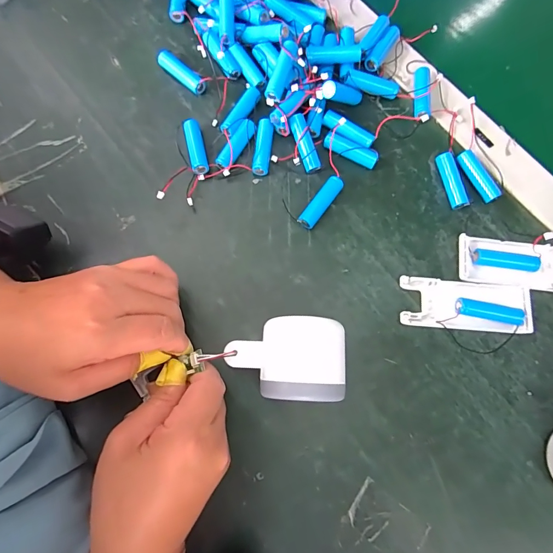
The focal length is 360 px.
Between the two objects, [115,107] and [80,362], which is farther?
[115,107]

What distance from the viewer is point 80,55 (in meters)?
0.348

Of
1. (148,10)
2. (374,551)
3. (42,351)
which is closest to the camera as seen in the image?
(42,351)

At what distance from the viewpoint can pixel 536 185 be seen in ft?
1.082

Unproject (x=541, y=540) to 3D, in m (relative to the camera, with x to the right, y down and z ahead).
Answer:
(0.192, 0.191, 0.261)

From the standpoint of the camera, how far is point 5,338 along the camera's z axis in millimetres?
196

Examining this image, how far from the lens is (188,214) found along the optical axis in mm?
312

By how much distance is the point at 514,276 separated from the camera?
0.304 m

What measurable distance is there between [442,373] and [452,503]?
93 millimetres

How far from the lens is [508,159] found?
1.099 ft

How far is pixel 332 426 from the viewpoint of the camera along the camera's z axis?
277 mm

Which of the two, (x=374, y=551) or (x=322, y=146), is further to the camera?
(x=322, y=146)

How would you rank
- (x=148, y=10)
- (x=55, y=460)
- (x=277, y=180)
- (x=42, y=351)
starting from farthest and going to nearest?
(x=148, y=10)
(x=277, y=180)
(x=55, y=460)
(x=42, y=351)

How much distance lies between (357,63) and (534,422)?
342 millimetres

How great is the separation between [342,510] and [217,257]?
0.709ft

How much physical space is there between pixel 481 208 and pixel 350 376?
191 millimetres

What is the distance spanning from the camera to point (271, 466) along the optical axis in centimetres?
26.9

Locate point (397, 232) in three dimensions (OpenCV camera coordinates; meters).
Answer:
(0.107, -0.039, 0.318)

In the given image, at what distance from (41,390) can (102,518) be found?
7.8 cm

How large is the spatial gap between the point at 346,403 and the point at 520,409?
0.138 metres

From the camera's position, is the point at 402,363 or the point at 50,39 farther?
the point at 50,39

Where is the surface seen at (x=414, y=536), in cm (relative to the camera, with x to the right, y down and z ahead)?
(10.0, 18.7, 26.0)

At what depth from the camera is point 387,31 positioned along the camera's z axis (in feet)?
1.134
